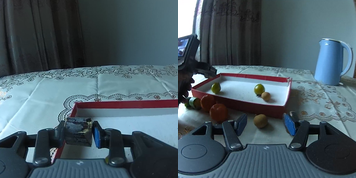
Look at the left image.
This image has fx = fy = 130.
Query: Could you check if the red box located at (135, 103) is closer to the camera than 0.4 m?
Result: yes
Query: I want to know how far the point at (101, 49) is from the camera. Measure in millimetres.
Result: roughly 1157 mm
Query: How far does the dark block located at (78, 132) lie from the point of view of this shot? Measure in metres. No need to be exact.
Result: roughly 0.12 m
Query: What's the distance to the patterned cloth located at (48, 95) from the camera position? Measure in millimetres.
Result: roughly 355 mm
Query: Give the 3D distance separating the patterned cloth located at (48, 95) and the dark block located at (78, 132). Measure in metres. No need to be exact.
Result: roughly 0.26 m
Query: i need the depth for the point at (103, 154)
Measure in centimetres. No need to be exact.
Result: roughly 18 cm
